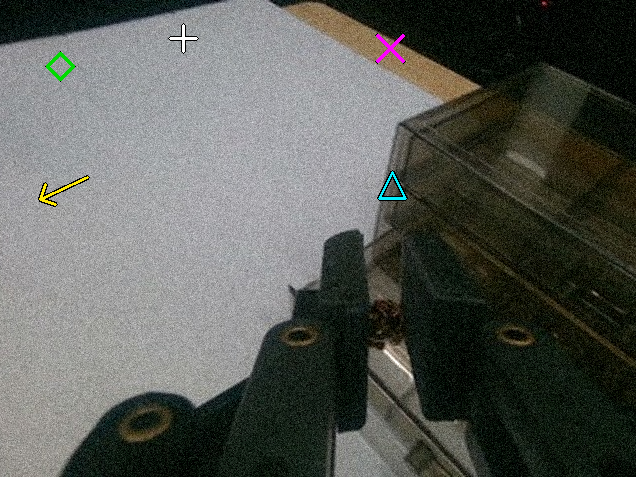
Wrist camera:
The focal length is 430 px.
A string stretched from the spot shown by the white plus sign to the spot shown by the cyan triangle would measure 38cm.
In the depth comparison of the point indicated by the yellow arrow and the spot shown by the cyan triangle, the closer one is the spot shown by the cyan triangle.
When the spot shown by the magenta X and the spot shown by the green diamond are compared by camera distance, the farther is the spot shown by the magenta X.
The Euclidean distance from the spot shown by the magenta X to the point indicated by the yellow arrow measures 43cm.
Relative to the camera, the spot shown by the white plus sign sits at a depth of 49cm.
